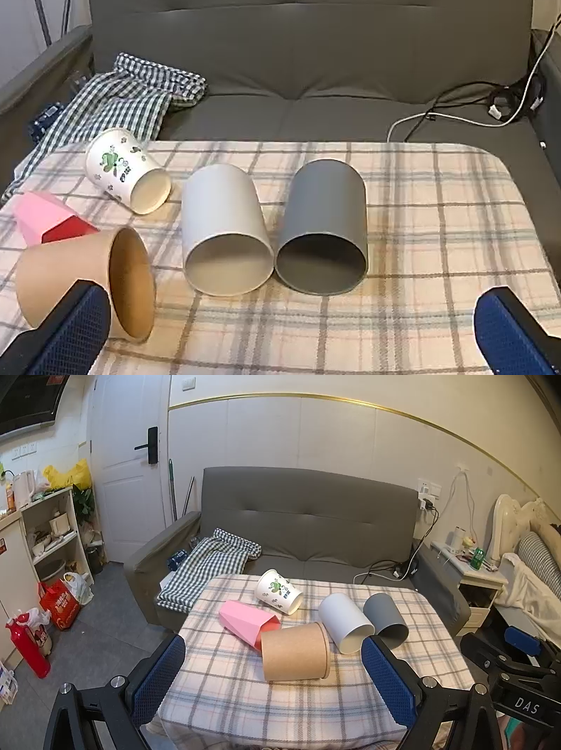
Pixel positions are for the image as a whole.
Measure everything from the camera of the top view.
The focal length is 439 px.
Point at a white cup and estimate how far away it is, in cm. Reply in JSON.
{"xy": [224, 229], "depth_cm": 30.4}
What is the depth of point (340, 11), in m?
0.953
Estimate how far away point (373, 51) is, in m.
0.975
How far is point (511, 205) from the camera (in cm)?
40.1
